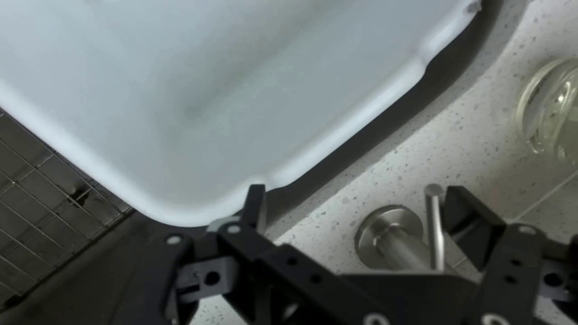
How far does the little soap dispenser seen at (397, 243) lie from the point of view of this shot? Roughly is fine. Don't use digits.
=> Twenty-two centimetres.
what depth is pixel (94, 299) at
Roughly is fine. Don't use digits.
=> Thirty-five centimetres.
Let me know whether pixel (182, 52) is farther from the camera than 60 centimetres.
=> No.
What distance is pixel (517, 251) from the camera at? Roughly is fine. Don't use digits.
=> Ten centimetres.
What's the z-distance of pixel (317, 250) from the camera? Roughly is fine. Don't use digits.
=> Twenty-three centimetres.
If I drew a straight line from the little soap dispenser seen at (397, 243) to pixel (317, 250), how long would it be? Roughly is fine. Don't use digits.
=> Five centimetres.
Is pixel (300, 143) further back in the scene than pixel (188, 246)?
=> Yes.
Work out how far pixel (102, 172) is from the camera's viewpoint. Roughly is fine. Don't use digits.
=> Twenty-one centimetres.
